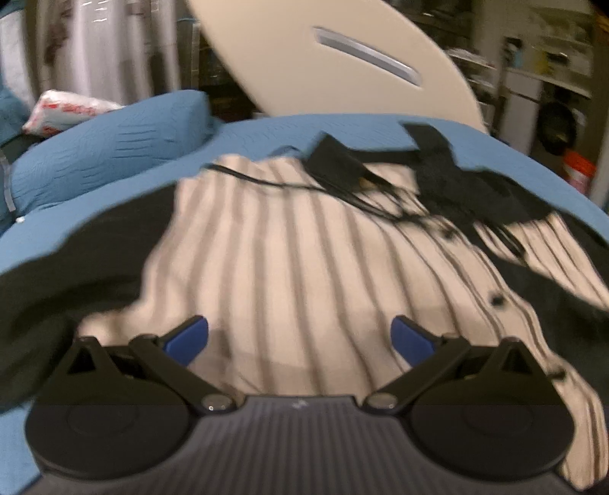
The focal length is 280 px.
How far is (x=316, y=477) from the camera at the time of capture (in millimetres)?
39

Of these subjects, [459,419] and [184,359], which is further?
[184,359]

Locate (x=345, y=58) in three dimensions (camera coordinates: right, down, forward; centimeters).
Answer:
(13.6, -61.5, 70.8)

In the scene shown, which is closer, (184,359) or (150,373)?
(150,373)

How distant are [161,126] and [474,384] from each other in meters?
0.578

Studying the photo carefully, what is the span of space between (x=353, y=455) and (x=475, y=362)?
0.197 ft

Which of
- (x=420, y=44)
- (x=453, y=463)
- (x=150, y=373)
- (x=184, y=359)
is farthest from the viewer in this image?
(x=420, y=44)

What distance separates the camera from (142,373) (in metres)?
0.079

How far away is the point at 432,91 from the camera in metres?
0.726

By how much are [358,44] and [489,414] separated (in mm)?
948

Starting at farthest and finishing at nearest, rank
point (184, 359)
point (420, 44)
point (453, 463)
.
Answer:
point (420, 44)
point (184, 359)
point (453, 463)

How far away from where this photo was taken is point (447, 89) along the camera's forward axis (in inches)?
27.91

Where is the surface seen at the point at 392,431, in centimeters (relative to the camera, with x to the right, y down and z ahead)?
(1.9, 3.7, 5.0)

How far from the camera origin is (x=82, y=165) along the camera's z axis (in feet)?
1.461

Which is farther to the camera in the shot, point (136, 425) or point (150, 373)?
point (150, 373)

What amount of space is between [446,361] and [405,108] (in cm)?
91.6

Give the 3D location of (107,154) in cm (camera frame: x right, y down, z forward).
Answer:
(-39.4, -21.0, 44.9)

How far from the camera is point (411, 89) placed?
28.97 inches

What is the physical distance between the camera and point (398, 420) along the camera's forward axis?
0.175ft

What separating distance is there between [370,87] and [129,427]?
94.5cm

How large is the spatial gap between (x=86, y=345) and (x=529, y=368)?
144 millimetres

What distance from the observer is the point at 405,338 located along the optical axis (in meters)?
0.118

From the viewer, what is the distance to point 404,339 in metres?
0.120
